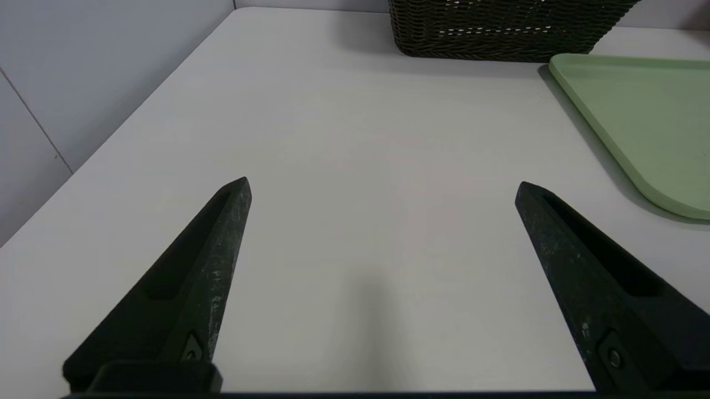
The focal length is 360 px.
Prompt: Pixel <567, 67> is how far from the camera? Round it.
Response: 42 centimeters

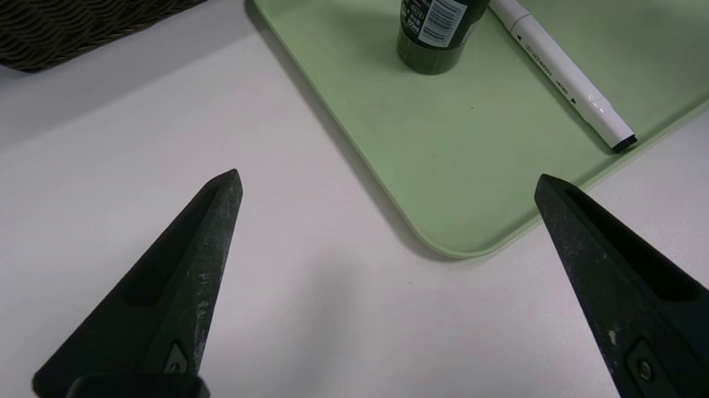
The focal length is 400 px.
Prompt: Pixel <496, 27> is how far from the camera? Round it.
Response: 30 centimeters

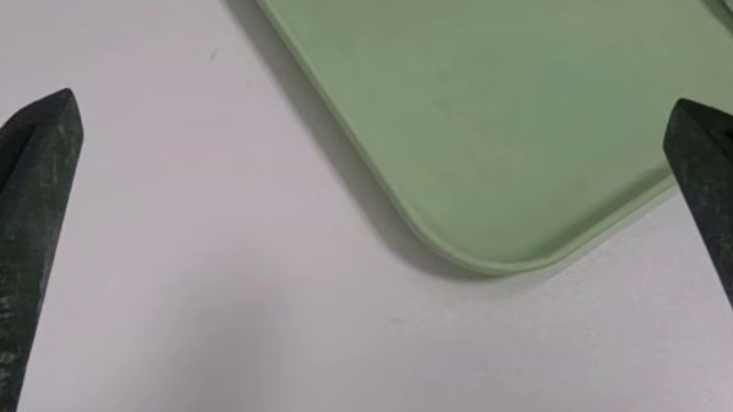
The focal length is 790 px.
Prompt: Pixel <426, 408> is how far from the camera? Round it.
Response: 24 centimeters

